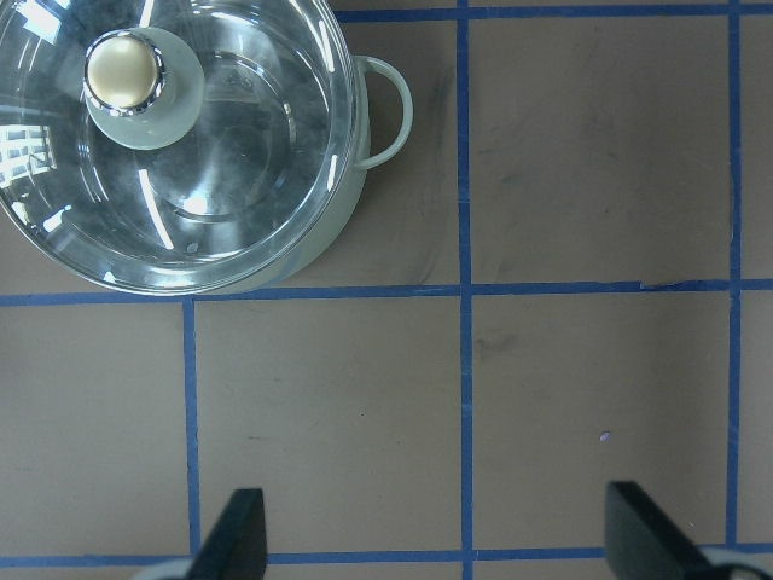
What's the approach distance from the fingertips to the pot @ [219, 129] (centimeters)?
28.3 centimeters.
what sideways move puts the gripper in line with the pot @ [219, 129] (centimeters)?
14.3 centimeters to the left.
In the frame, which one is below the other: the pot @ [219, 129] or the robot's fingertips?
The robot's fingertips.
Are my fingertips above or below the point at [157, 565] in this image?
Above.
